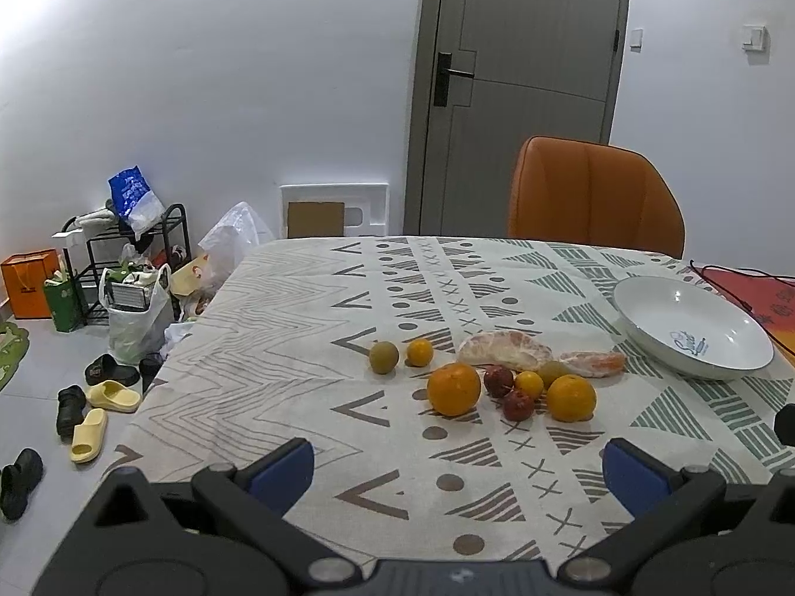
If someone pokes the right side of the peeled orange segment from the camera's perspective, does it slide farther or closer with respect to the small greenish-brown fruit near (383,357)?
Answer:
Closer
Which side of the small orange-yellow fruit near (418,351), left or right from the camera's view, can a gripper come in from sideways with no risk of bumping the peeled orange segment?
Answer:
Left
